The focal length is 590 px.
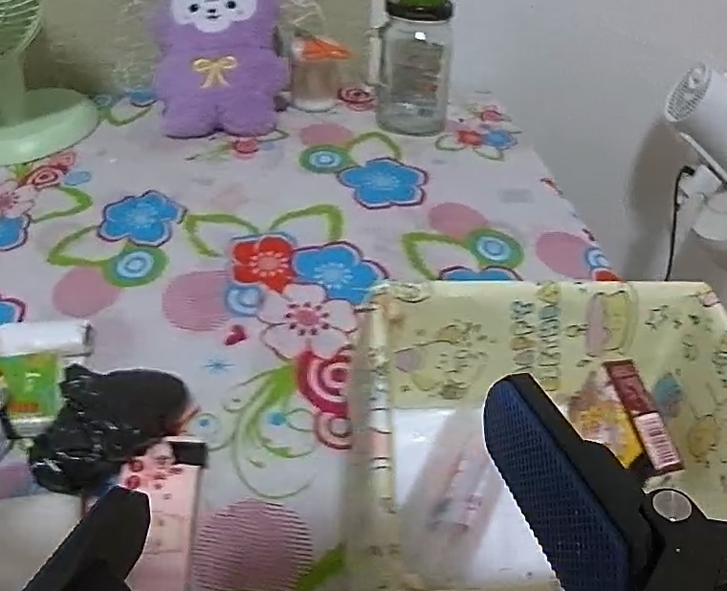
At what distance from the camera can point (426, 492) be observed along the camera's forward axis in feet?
0.968

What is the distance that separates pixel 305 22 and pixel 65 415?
0.559 metres

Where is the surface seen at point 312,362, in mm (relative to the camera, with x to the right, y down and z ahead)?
(-31, 42, 370)

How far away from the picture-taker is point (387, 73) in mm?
577

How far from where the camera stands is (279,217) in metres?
0.487

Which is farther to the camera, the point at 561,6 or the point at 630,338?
the point at 561,6

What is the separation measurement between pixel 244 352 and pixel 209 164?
250mm

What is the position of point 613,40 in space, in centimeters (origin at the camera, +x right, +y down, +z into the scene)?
(36.6, -33.3, 71.8)

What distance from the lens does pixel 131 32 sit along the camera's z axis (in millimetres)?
629

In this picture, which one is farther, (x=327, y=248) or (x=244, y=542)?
(x=327, y=248)

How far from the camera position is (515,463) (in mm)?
108

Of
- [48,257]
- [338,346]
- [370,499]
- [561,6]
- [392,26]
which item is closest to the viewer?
[370,499]

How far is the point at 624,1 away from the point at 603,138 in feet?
0.681

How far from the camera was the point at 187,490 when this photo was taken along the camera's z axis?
0.282 meters

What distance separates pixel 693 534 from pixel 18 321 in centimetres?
41.0

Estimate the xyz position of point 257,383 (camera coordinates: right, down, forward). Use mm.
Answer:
(-63, 54, 354)

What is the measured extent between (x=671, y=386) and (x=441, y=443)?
140 mm

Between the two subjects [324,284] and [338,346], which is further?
[324,284]

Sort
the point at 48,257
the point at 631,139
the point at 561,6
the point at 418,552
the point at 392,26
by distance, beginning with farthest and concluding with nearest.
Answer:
the point at 631,139 > the point at 561,6 > the point at 392,26 > the point at 48,257 > the point at 418,552

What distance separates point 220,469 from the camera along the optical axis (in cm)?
30.5

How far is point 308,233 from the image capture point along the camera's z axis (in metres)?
0.471

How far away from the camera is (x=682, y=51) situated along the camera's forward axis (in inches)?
29.00

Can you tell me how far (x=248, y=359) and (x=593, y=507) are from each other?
1.002 ft
